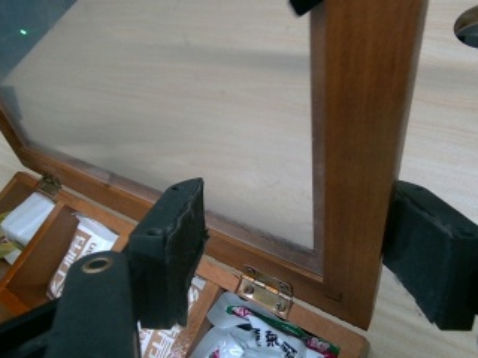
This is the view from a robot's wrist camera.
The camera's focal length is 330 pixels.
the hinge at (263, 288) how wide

12mm

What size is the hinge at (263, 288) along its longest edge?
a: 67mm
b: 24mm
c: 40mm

b

